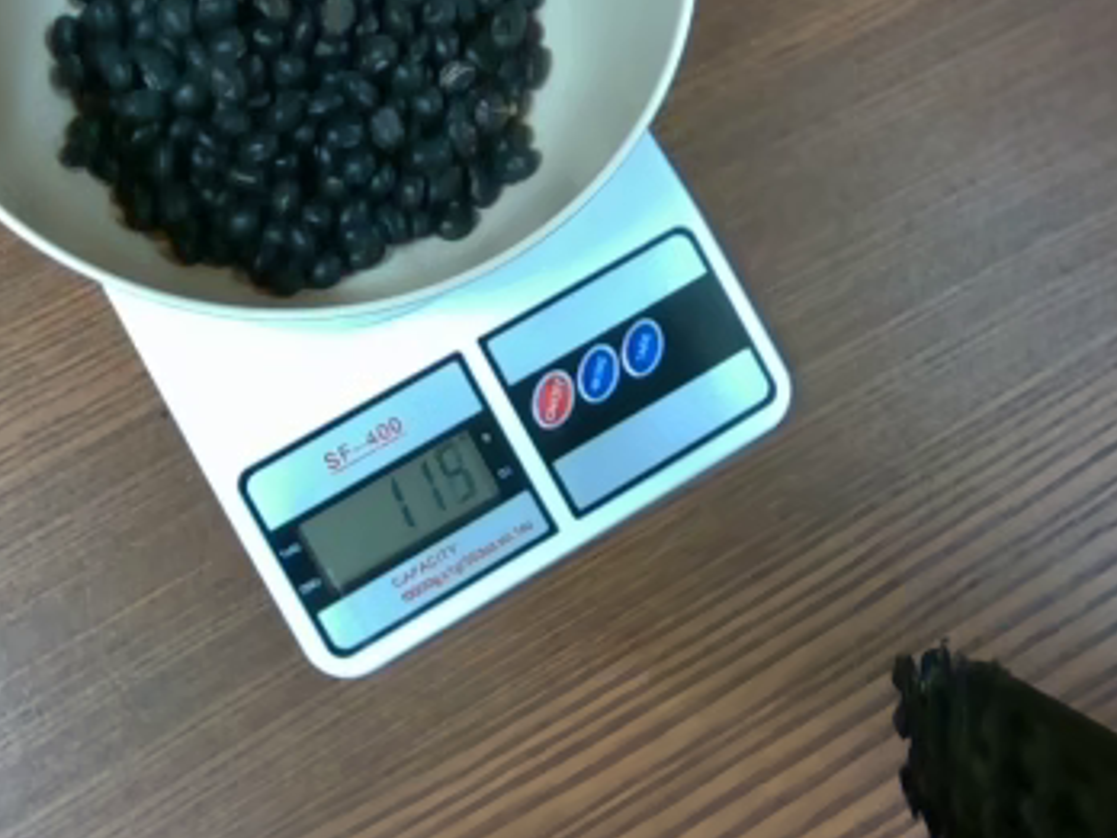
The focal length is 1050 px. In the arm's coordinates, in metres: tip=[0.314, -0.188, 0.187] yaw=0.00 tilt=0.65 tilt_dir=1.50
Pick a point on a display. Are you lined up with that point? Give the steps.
Display: pixel (396, 512)
Spot straight below the gripper: (404, 593)
Offset right in the image ≈ -0.003 m
Offset up in the image ≈ 0.021 m
Image right, in the arm's axes = (cos(yaw), sin(yaw)) = (cos(0.00), sin(0.00)) = (1.000, 0.000)
Image up, in the arm's axes = (-sin(yaw), cos(yaw)) = (0.000, 1.000)
Move = offset right · image right + offset up · image up = -0.003 · (1.000, 0.000) + 0.021 · (0.000, 1.000) = (-0.003, 0.021) m
Goal = tip + move = (0.314, -0.188) + (-0.003, 0.021) = (0.311, -0.167) m
Distance to move = √((-0.003)² + 0.021²) = 0.021 m
Lined up (within 0.02 m)? 0.021 ≥ 0.02, so no
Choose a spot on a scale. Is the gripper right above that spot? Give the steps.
Scale: pixel (431, 444)
Spot straight below the gripper: (404, 593)
Offset right in the image ≈ 0.006 m
Offset up in the image ≈ 0.039 m
Image right, in the arm's axes = (cos(yaw), sin(yaw)) = (cos(0.00), sin(0.00)) = (1.000, 0.000)
Image up, in the arm's axes = (-sin(yaw), cos(yaw)) = (0.000, 1.000)
Move = offset right · image right + offset up · image up = 0.006 · (1.000, 0.000) + 0.039 · (0.000, 1.000) = (0.006, 0.039) m
Goal = tip + move = (0.314, -0.188) + (0.006, 0.039) = (0.320, -0.149) m
Distance to move = √(0.006² + 0.039²) = 0.039 m
Lined up (within 0.02 m)? 0.039 ≥ 0.02, so no
